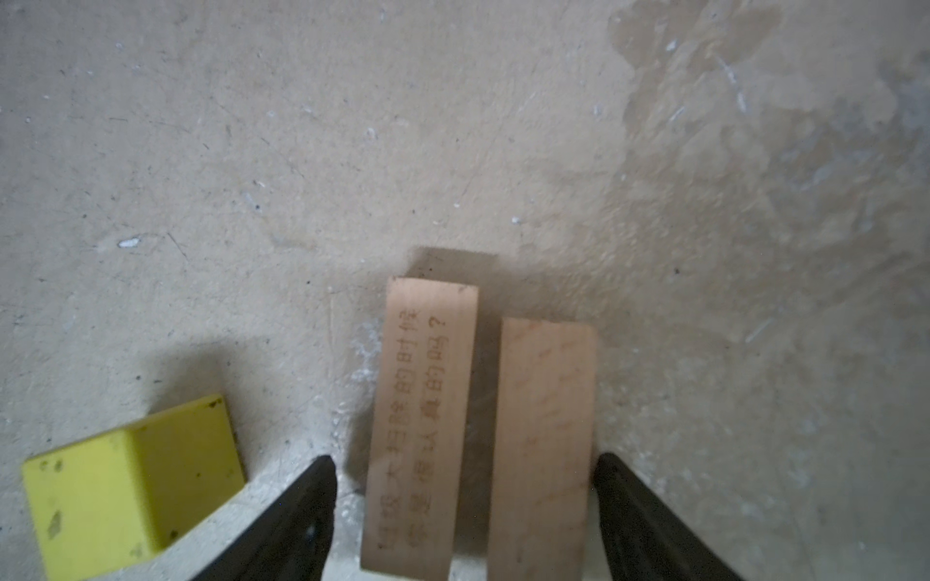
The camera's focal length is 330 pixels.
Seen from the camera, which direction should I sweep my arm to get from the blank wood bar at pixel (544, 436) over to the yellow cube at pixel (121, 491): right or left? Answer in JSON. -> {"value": "left"}
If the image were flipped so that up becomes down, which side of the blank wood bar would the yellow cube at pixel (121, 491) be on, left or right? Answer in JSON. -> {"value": "left"}
